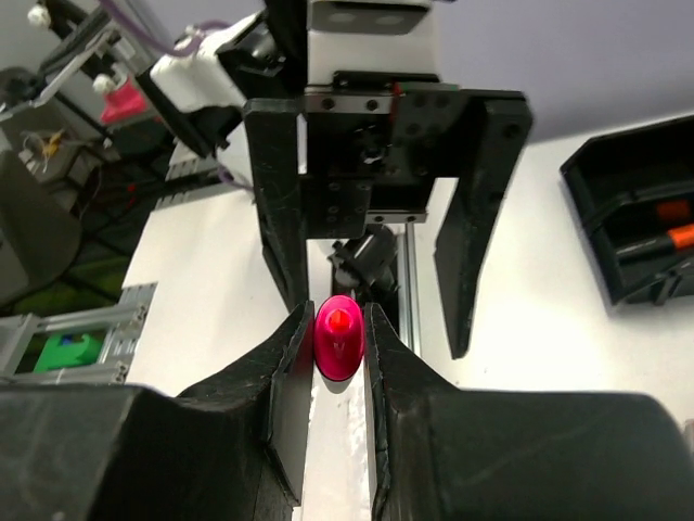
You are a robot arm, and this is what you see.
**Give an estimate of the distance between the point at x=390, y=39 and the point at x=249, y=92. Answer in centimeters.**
Somewhere around 16.4 centimeters.

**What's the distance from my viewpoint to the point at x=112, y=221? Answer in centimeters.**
Maybe 245.3 centimeters.

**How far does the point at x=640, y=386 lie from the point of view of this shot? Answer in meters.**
The depth is 0.486 meters.

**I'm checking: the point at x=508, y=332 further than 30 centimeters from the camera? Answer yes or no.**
Yes

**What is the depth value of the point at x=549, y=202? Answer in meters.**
Roughly 0.665 meters from the viewpoint.

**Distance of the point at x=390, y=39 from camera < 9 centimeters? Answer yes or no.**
No

